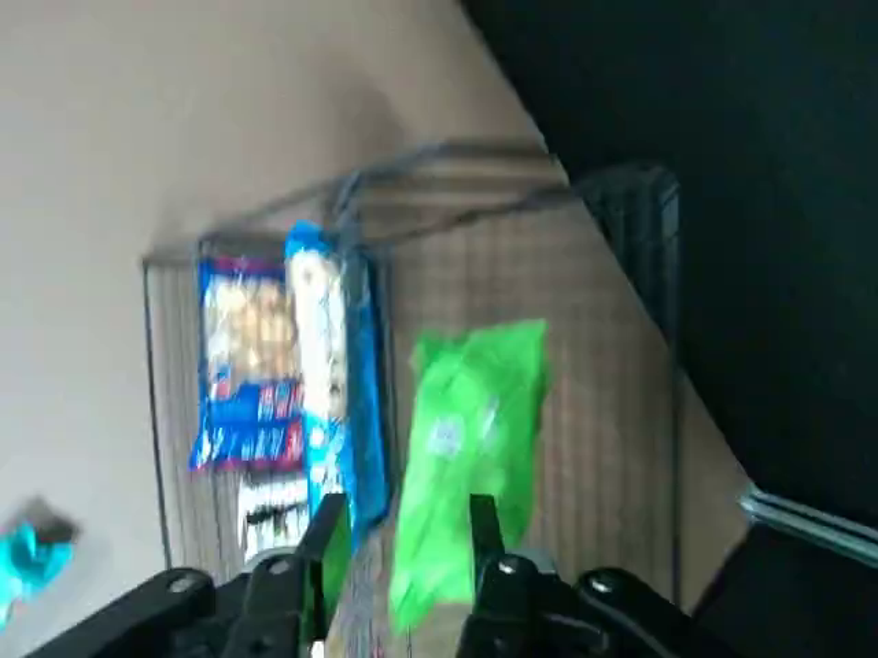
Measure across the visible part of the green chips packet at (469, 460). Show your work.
Real size ≈ 10.7 cm
Endpoints: (455, 602), (483, 328)
Size in the image = √((483 - 455)² + (602 - 328)²) = 275 px
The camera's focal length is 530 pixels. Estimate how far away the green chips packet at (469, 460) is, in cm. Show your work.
Depth = focal length · real size / size in the image = 530 · 10.7 / 275 = 20.6 cm
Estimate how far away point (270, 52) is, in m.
0.527
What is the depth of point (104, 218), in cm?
47.3
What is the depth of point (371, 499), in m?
0.382
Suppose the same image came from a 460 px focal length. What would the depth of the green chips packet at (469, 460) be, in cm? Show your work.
Depth = focal length · real size / size in the image = 460 · 10.7 / 275 = 17.9 cm
